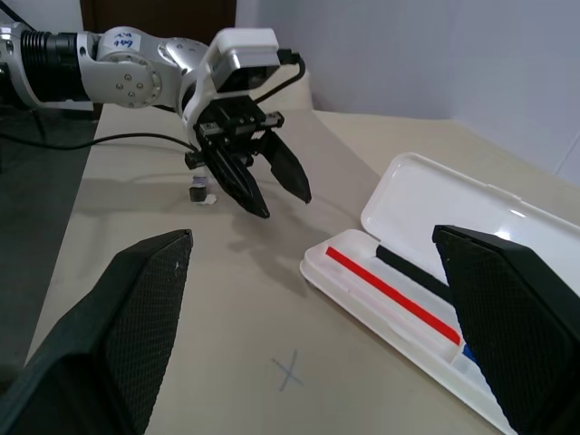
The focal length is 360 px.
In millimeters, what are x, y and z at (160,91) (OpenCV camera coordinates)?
(-109, -110, 312)

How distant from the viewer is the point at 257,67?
24.5cm

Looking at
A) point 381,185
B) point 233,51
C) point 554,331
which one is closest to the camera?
point 554,331

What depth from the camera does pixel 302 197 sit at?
0.300 m

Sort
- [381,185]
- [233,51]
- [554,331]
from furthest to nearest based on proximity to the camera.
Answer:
[381,185] → [233,51] → [554,331]

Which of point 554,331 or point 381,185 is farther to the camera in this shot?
point 381,185

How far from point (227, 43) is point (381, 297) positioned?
0.228 metres

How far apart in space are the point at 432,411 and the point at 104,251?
26.8cm

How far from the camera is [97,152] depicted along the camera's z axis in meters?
0.431

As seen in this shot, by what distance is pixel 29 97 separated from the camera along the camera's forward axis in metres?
0.288

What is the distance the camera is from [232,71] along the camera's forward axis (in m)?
0.239

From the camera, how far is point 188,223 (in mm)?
343

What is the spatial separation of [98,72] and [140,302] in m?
0.286

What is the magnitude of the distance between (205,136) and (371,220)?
195 millimetres

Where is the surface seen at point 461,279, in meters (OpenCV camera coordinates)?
(0.043, 0.015, 0.088)

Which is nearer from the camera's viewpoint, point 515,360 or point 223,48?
point 515,360

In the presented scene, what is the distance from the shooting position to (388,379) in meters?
0.236

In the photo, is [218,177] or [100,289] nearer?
[100,289]

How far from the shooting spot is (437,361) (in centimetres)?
24.2

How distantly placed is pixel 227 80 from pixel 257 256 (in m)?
0.152

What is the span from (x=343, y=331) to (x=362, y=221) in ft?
0.492

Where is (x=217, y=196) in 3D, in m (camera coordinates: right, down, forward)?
(-0.075, -0.024, 0.393)

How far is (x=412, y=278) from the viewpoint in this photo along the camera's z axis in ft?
1.093
